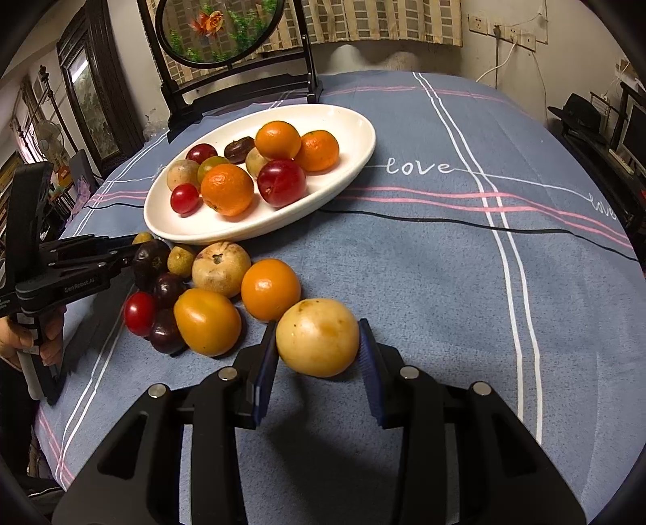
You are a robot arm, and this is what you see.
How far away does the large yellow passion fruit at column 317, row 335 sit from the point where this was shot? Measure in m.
The large yellow passion fruit at column 317, row 335 is at a depth of 0.094 meters.

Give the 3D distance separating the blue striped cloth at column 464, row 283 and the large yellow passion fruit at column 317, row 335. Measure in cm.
Measured in 3D, the distance from the blue striped cloth at column 464, row 283 to the large yellow passion fruit at column 317, row 335 is 10.3 centimeters.

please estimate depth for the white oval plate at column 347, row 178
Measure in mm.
The white oval plate at column 347, row 178 has a depth from the camera of 168 millimeters.

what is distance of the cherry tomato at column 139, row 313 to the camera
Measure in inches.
The cherry tomato at column 139, row 313 sits 5.4 inches from the camera.

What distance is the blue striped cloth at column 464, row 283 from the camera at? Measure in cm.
From the lens, the blue striped cloth at column 464, row 283 is about 13.7 centimeters away.

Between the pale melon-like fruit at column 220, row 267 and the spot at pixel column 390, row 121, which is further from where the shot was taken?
Between the spot at pixel column 390, row 121 and the pale melon-like fruit at column 220, row 267, the greater distance from the camera belongs to the spot at pixel column 390, row 121.

